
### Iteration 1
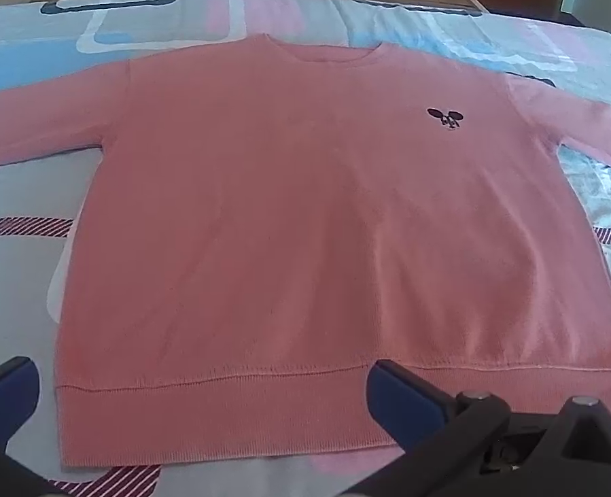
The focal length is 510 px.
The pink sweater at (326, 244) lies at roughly three hundred ninety-three millimetres from the camera.
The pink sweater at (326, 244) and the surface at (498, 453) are three hundred nine millimetres apart.
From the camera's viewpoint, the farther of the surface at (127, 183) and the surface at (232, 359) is the surface at (127, 183).
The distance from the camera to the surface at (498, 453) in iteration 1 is eighty-seven millimetres.

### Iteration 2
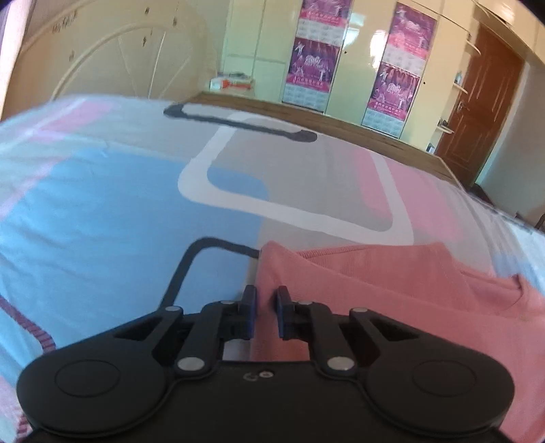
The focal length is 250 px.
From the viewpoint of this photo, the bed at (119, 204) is two hundred millimetres away.
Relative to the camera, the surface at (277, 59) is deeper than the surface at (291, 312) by one thousand seven hundred twenty-nine millimetres.
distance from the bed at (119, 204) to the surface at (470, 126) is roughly three thousand four hundred thirty-eight millimetres

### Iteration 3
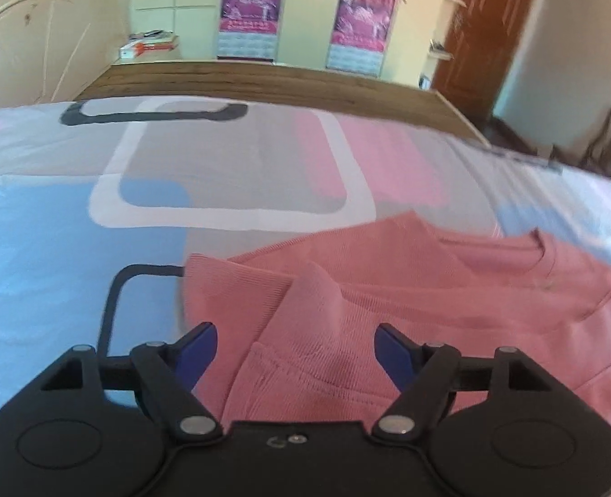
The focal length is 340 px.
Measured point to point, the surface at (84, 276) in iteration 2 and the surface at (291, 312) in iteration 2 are one hundred forty-seven millimetres apart.
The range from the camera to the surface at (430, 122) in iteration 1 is five hundred thirty-nine millimetres.
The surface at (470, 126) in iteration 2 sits two thousand one hundred thirteen millimetres from the camera.
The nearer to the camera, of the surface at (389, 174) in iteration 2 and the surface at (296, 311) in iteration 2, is the surface at (296, 311) in iteration 2.
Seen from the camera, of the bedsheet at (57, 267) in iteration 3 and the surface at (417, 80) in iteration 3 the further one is the surface at (417, 80) in iteration 3.
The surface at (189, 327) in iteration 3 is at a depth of one hundred eighty-one millimetres.
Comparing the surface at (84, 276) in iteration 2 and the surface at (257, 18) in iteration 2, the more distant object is the surface at (257, 18) in iteration 2.
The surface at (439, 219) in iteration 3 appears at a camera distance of three hundred four millimetres.
